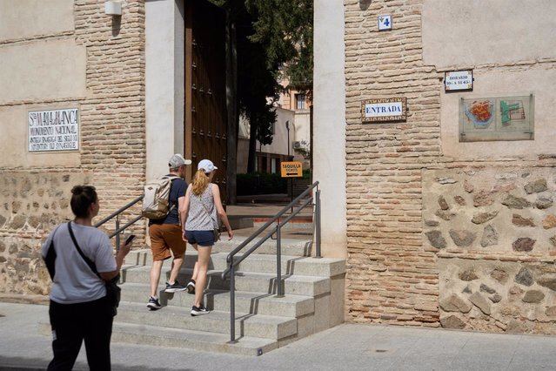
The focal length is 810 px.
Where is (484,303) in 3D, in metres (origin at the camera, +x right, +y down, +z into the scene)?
(2.44, 1.40, 9.66)

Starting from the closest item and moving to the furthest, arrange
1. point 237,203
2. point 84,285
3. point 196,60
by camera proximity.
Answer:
point 84,285 → point 196,60 → point 237,203

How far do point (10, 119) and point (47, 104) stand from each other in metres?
0.83

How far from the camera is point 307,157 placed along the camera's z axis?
2480 inches

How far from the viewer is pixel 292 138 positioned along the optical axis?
65062mm

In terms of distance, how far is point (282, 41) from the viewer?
24156 millimetres

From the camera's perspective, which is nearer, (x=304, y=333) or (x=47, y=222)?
(x=304, y=333)

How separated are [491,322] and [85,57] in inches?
279

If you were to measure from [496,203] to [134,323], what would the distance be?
179 inches

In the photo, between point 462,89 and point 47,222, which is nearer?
point 462,89

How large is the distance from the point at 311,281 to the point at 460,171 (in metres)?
2.24

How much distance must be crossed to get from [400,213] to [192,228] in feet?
8.74

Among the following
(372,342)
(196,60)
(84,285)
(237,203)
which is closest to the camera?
(84,285)

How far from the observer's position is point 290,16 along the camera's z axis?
23766 millimetres

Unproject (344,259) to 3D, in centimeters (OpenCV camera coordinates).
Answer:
(87, 95, 1056)

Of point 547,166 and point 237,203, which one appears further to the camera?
point 237,203

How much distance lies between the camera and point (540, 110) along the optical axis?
9.45 meters

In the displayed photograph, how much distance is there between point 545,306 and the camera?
9.36 metres

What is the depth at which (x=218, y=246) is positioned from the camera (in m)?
11.2

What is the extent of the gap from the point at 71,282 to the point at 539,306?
581 centimetres

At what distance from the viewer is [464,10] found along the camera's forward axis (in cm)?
988

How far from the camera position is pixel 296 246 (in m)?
10.7

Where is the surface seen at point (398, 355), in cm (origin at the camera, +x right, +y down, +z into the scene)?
(124, 175, 838)
